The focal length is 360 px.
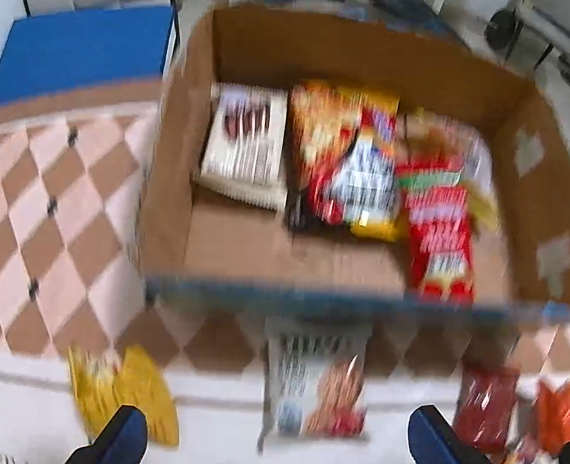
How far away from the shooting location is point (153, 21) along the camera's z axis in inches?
28.90

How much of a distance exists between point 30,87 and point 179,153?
694 millimetres

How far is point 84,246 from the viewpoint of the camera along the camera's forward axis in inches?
10.91

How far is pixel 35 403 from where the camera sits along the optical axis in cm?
21.8

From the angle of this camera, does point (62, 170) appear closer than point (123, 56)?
Yes

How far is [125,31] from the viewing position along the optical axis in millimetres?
707

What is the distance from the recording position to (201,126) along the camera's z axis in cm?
28.6

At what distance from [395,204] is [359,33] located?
0.164 metres

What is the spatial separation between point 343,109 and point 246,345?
8.49 inches

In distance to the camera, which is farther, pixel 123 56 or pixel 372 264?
pixel 123 56

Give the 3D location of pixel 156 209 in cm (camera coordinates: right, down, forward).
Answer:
(-7.4, -1.5, 20.1)

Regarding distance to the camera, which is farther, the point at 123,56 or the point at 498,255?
the point at 123,56

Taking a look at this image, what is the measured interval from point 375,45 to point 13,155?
1.271ft

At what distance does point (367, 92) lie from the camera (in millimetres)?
340

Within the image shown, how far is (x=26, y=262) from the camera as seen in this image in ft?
0.874

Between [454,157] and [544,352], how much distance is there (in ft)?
0.684

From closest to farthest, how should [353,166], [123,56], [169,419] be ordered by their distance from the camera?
1. [169,419]
2. [353,166]
3. [123,56]

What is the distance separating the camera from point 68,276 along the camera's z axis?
26.5cm

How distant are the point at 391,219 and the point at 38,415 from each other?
1.080 ft

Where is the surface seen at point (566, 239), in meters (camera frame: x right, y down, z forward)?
(0.245, -0.008, 0.246)

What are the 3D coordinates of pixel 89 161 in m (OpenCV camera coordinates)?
(-0.186, -0.076, 0.311)

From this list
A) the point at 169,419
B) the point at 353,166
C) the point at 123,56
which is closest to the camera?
the point at 169,419

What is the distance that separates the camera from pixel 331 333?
25.9 cm
